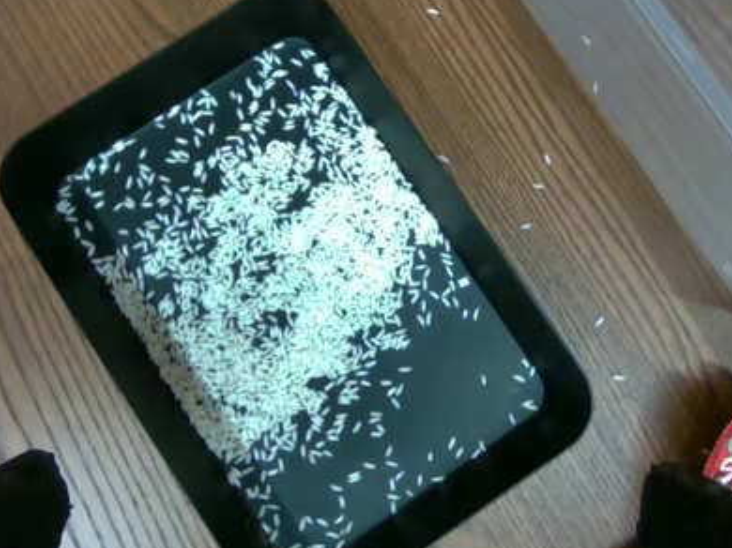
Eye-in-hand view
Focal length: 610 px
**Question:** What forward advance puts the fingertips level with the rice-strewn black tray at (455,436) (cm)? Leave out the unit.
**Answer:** 17.9

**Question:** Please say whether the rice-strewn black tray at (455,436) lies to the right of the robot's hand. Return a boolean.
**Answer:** True

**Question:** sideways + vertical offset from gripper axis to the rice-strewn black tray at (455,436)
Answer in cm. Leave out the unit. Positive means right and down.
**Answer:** (5.3, 14.8)

